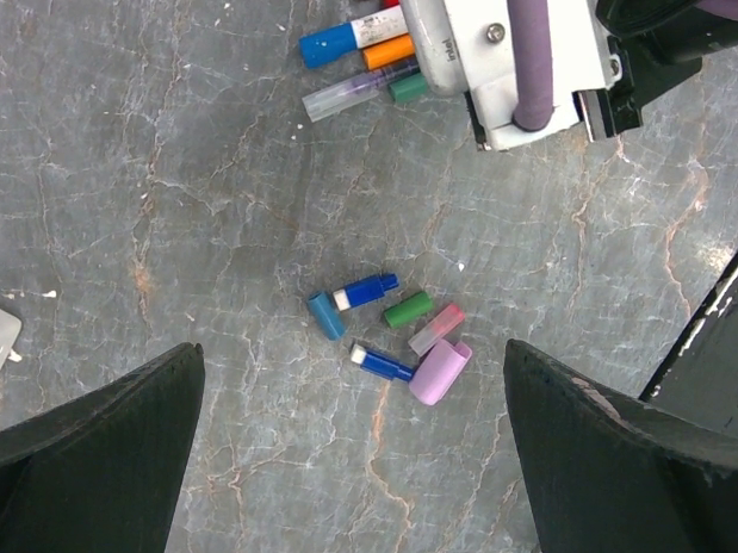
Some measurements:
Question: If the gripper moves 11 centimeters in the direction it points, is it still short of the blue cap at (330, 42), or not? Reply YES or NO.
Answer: YES

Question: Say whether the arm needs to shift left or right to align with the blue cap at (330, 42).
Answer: Should be left.

